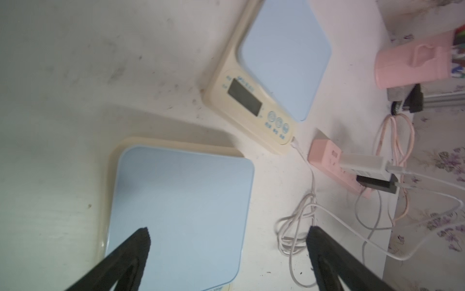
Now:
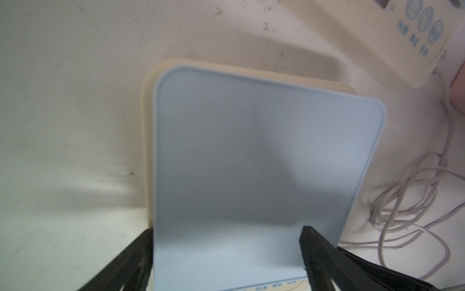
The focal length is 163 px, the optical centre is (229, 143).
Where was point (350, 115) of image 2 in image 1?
[240, 168]
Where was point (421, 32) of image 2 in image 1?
[278, 128]
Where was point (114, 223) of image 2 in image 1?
[60, 250]
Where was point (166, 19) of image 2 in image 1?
[137, 109]
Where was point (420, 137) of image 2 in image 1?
[299, 184]
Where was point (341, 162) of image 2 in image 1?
[239, 196]
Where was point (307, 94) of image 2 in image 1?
[215, 156]
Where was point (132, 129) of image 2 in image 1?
[99, 171]
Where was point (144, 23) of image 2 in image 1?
[123, 109]
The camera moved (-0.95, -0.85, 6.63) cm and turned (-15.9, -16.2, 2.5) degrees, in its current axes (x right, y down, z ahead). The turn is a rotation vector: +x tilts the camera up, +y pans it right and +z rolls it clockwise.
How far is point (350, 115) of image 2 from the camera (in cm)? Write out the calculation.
Match in image 1: (240, 168)
Lens distortion: small
With the camera's turn undone = (240, 168) rotated by (15.9, 16.2, -2.5) degrees = (289, 121)
Shift in x = 289 - 350 = -61 px
Pixels from centre = 289 - 229 = 60 px
Depth = (focal length * move right - pixels from centre * move ahead) / shift = (163 * (-0.95) - 60 * 6.63) / (-61) = (-154.85 - 397.8) / (-61) = -552.65 / (-61) = 9.1 cm
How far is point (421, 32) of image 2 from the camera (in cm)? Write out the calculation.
Match in image 1: (278, 128)
Lens distortion: small, but non-square pixels can throw off triangulation
Depth ~ 10.8 cm
